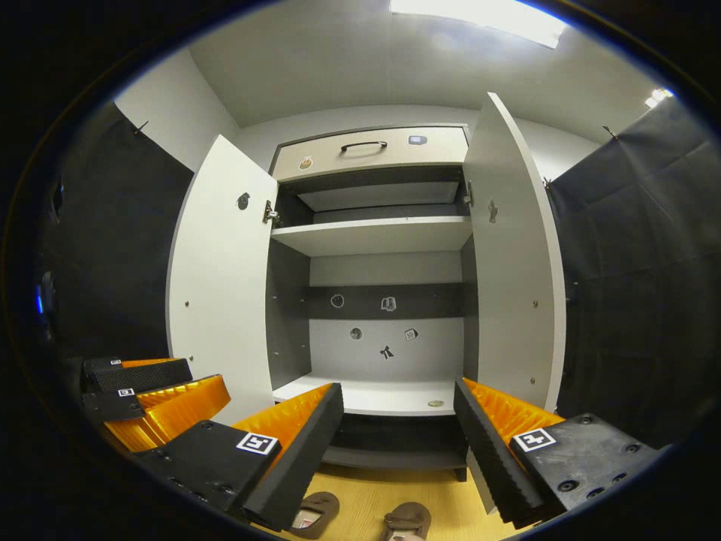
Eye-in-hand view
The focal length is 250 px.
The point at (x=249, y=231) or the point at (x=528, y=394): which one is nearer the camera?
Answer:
The point at (x=528, y=394).
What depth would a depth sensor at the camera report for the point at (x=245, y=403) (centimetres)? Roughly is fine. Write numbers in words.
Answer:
Thirty-eight centimetres.
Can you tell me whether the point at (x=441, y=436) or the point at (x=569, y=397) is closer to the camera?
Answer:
The point at (x=441, y=436).
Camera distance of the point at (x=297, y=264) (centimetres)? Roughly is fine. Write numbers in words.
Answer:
Seventy-two centimetres.
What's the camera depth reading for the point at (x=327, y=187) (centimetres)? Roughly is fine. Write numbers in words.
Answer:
Sixty-five centimetres.
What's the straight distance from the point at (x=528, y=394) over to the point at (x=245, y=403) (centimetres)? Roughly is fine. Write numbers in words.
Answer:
Fifty centimetres.
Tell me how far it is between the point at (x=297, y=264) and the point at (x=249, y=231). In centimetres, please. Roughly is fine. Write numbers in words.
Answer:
Twenty-five centimetres.
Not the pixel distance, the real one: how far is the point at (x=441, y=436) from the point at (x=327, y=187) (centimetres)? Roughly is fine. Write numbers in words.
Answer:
Eighty-eight centimetres.
